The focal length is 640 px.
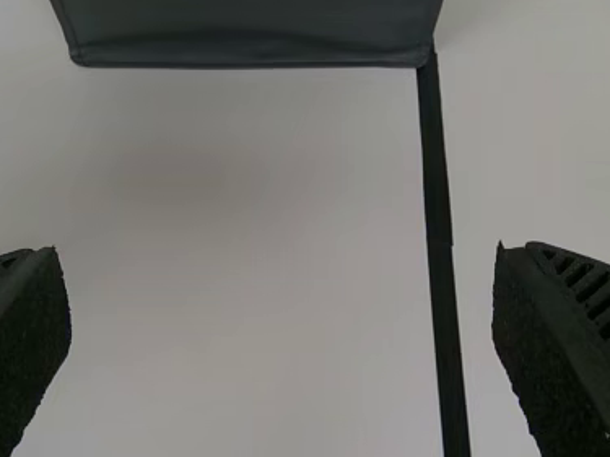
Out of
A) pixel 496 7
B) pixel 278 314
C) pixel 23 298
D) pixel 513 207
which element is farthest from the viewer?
pixel 496 7

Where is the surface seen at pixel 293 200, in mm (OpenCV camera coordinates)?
(-8, -21, 481)

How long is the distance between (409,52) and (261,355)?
10.77 inches

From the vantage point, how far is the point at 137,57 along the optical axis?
520 millimetres

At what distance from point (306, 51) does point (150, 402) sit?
293 mm

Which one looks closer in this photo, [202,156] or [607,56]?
[202,156]

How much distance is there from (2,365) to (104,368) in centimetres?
35.4

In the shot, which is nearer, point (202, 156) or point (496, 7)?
point (202, 156)

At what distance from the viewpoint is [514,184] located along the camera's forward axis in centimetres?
48.9

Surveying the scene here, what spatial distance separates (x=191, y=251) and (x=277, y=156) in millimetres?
100

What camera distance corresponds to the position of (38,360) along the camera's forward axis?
0.346ft

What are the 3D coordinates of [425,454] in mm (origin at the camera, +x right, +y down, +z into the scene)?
(77, 145, 407)

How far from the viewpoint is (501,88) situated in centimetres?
52.7

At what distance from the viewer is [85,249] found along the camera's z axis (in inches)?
18.23

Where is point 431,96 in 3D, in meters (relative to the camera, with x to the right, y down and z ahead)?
(0.105, -0.108, 0.522)

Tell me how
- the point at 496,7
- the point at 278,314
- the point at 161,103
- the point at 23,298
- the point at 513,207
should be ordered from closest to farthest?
the point at 23,298 < the point at 278,314 < the point at 513,207 < the point at 161,103 < the point at 496,7

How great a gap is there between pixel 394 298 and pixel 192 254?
14.7 cm

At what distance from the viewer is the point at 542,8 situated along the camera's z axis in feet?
1.849

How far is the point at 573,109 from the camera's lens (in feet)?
1.702

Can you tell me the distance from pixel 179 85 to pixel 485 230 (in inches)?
10.60

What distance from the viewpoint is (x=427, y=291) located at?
0.453 metres

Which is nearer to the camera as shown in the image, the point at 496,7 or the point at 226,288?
the point at 226,288

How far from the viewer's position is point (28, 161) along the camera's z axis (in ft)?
1.618
